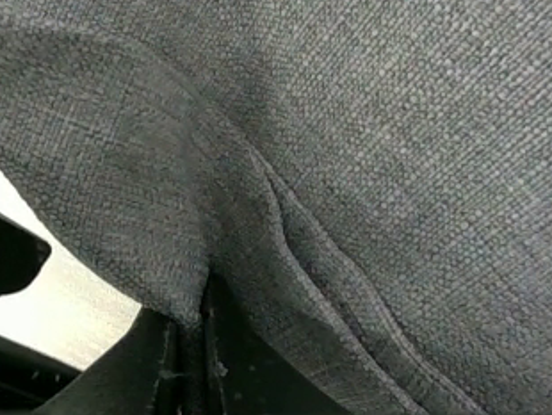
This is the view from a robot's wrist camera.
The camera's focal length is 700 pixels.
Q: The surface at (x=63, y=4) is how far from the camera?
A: It's roughly 13.0 centimetres from the lens.
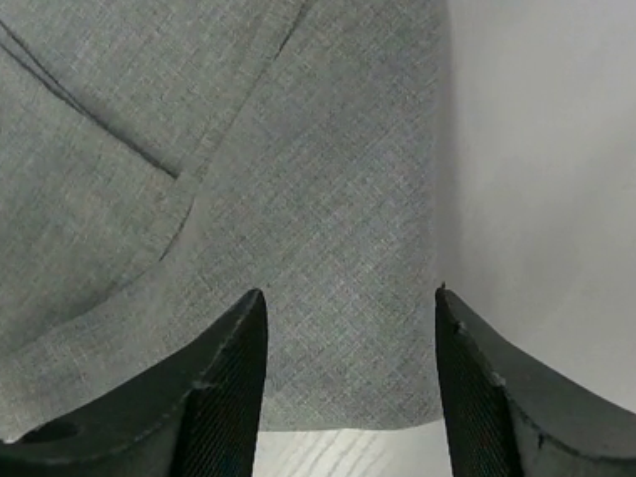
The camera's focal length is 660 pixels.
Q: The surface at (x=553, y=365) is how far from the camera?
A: It's roughly 23.4 centimetres from the lens.
